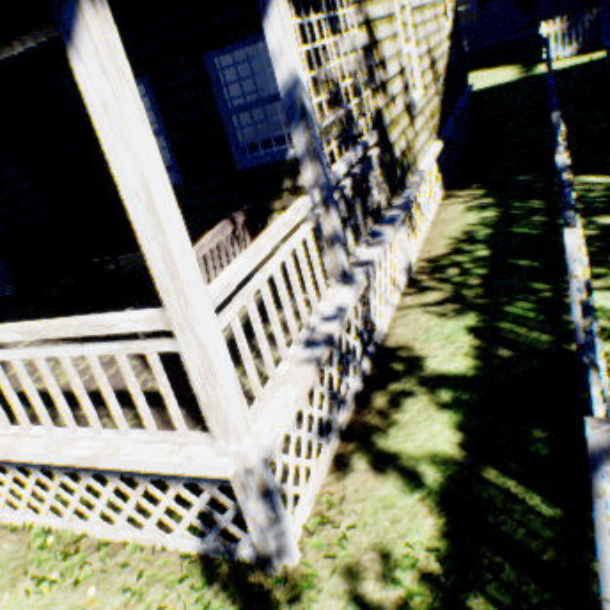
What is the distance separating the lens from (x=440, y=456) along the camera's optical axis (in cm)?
476

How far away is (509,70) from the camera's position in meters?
24.8

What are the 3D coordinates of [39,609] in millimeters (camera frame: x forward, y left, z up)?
(4162, 2069, -2362)

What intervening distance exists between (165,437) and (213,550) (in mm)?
1067

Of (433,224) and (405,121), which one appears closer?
(405,121)

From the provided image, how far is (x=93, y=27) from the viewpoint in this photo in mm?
2565

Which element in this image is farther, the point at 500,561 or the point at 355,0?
the point at 355,0

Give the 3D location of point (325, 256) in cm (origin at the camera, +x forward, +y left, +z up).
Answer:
(535, -16, 45)

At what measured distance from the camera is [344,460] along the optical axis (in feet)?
16.3

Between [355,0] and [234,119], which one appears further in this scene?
[234,119]

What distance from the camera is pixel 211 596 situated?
3.96 meters

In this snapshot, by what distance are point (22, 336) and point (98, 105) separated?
191cm

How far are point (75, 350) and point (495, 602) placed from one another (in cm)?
305

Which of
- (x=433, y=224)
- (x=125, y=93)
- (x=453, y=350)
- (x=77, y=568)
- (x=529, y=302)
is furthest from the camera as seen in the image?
(x=433, y=224)

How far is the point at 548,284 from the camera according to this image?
22.9 feet

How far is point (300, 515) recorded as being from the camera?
4.36m

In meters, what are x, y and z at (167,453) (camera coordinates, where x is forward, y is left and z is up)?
(3.75, 0.95, -1.00)

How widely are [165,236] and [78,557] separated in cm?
313

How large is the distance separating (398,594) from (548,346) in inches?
122

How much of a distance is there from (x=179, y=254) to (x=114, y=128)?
2.40 ft

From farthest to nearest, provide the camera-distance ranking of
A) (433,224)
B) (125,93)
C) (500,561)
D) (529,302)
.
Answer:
1. (433,224)
2. (529,302)
3. (500,561)
4. (125,93)

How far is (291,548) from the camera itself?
13.2 feet

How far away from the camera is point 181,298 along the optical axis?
313 cm
